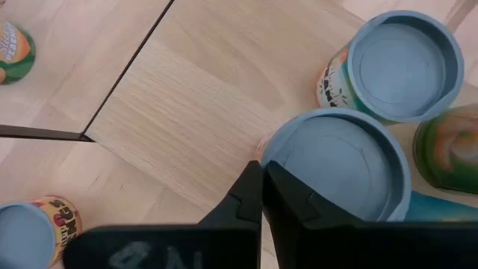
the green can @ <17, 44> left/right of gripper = left
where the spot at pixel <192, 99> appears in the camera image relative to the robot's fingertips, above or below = above
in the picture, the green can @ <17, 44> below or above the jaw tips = above
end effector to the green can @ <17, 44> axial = 135 mm
